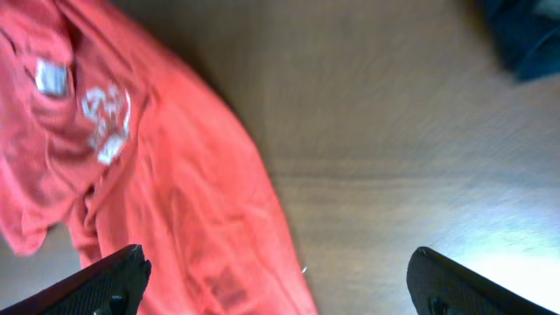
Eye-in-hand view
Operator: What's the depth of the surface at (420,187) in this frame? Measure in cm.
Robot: 26.0 cm
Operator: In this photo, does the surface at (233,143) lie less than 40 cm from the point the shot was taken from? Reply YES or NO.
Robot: YES
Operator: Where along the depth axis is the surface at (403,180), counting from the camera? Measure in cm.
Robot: 26.4 cm
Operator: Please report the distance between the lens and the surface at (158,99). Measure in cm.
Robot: 33.1 cm
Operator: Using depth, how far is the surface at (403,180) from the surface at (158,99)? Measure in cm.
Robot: 28.0 cm
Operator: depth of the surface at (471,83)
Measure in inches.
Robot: 9.4 in
